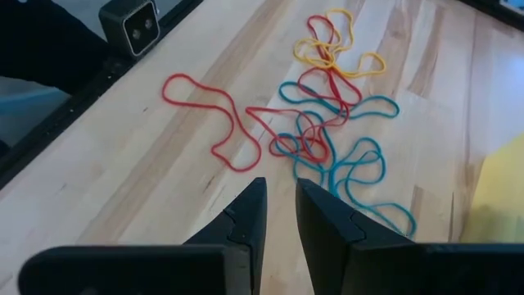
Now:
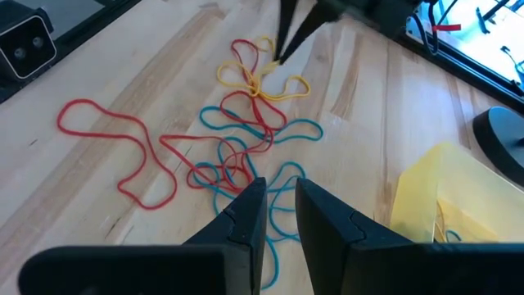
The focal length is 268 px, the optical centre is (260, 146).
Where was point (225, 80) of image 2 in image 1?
[302, 56]
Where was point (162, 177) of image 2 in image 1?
[248, 144]
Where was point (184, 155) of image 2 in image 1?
[267, 124]
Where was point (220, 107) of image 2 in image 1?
[298, 83]
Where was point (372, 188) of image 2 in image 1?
[452, 169]
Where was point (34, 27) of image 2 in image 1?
[147, 11]
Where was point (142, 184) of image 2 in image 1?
[231, 149]
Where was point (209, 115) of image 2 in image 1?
[287, 89]
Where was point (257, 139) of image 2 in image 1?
[333, 114]
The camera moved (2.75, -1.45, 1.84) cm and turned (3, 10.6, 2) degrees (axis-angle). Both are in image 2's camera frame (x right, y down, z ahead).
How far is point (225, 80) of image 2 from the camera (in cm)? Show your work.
In image 1: (302, 56)
Lens distortion: small
Corrected for the turn = (302, 56) rotated by (-3, -10.6, -2) degrees = (249, 72)
Disparity in x = 249 - 225 = 24 px
Pixels from centre = 249 - 260 = -11 px
Depth = (focal length · move right - pixels from centre · move ahead) / disparity = (268 · 2.75 - (-11) · 1.84) / 24 = (737 - (-20.24)) / 24 = 757.24 / 24 = 31.6 cm
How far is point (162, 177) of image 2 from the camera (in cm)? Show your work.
In image 1: (248, 144)
Lens distortion: small
Corrected for the turn = (248, 144) rotated by (-3, -10.6, -2) degrees = (197, 160)
Disparity in x = 197 - 162 = 35 px
Pixels from centre = 197 - 260 = -63 px
Depth = (focal length · move right - pixels from centre · move ahead) / disparity = (268 · 2.75 - (-63) · 1.84) / 35 = (737 - (-115.92)) / 35 = 852.92 / 35 = 24.4 cm
